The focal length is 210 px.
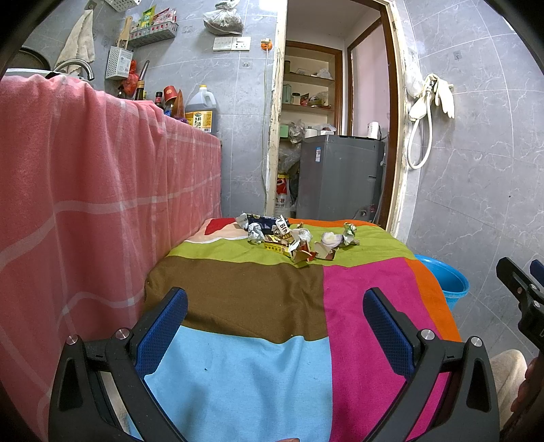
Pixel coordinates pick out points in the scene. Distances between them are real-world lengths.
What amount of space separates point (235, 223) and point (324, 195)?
3.260 ft

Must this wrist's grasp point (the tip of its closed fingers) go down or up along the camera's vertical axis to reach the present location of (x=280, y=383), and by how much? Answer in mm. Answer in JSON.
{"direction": "down", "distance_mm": 98}

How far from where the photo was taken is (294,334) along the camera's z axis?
0.661 feet

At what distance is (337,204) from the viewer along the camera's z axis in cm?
137.7

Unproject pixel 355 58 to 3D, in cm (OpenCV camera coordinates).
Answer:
(84.8, -176.4, 148.3)

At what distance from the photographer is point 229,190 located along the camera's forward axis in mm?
907

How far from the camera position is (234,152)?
2.799 ft

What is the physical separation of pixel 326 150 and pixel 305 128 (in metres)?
0.910

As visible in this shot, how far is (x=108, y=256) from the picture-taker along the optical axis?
6.17 inches

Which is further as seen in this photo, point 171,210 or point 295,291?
point 171,210

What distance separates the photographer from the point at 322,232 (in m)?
0.502

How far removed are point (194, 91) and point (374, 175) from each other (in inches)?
49.49

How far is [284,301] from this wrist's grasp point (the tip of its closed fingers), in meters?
0.138

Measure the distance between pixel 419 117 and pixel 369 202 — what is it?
29.72 inches

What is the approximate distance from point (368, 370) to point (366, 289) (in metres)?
0.146

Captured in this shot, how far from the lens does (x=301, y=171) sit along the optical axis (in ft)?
5.550

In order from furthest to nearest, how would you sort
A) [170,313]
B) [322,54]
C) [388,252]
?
[322,54], [388,252], [170,313]

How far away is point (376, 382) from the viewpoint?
0.137 meters

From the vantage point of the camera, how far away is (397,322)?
0.072m

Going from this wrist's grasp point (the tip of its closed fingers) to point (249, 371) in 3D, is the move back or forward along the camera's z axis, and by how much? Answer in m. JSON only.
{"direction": "forward", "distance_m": 0.026}

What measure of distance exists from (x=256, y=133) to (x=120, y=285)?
0.826 metres

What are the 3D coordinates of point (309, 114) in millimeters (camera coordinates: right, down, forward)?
(397, -1258, 2019)

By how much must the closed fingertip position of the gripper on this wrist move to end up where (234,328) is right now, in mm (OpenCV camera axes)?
(-41, 70, 69)

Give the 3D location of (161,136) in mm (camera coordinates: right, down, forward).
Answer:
(-156, -129, 240)

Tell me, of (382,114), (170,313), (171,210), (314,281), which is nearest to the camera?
(170,313)

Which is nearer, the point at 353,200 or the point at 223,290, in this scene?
the point at 223,290

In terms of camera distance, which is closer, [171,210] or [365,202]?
[171,210]
